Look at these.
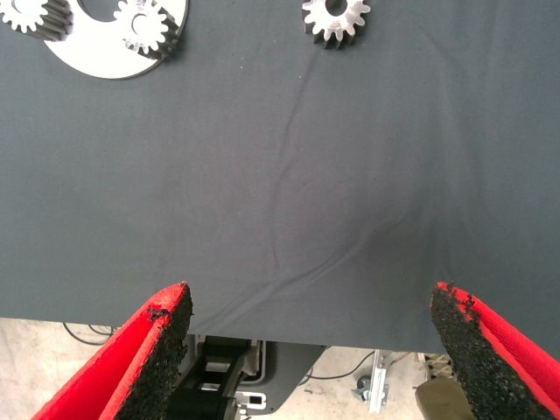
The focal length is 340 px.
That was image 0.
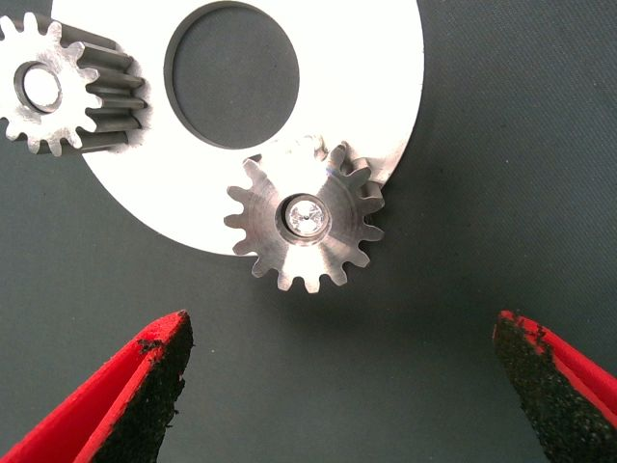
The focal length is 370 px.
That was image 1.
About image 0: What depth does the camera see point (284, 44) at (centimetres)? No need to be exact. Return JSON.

{"value_cm": 28}

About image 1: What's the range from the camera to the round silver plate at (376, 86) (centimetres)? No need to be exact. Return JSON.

{"value_cm": 13}

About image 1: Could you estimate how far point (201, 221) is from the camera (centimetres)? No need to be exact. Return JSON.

{"value_cm": 15}

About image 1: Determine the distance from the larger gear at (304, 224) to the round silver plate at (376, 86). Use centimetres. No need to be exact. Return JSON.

{"value_cm": 6}

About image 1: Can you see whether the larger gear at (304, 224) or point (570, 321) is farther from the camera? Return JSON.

{"value": "point (570, 321)"}

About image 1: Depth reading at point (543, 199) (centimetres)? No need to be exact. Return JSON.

{"value_cm": 14}

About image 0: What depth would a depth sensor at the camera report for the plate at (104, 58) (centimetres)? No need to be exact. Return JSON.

{"value_cm": 28}

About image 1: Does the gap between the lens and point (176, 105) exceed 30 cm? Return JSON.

{"value": false}

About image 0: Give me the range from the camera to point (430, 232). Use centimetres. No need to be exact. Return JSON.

{"value_cm": 30}

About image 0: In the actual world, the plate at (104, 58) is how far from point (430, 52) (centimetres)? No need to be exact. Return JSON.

{"value_cm": 27}

